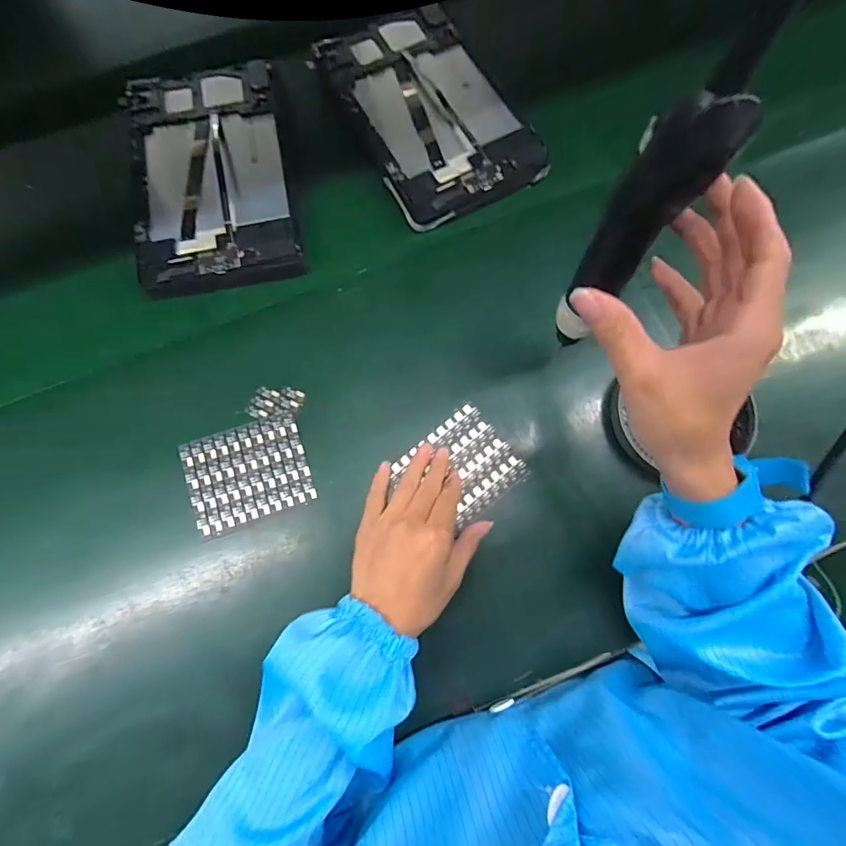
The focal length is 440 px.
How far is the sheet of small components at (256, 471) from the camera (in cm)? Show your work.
Endpoints: (188, 494), (306, 456)
Actual size ~ 10.5 cm
Apparent size = sqrt((306 - 188)**2 + (494 - 456)**2) = 124 px
Distance from the camera = focal length * actual size / apparent size = 440 * 10.5 / 124 = 37.3 cm
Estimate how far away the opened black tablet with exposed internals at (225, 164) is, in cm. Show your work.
Endpoints: (193, 74), (228, 289)
Actual size ~ 21.0 cm
Apparent size = sqrt((228 - 193)**2 + (289 - 74)**2) = 218 px
Distance from the camera = focal length * actual size / apparent size = 440 * 21.0 / 218 = 42.4 cm
